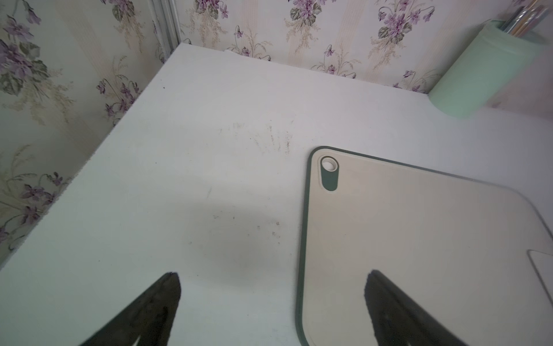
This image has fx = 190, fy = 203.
[request] Identify whether the cutting board at <448, 232> is left or right of the gripper in the image.
[reply] right
[request] How far ahead, along the approach direction, is the cutting board at <448, 232> from the gripper fingers?
[reply] 159 mm
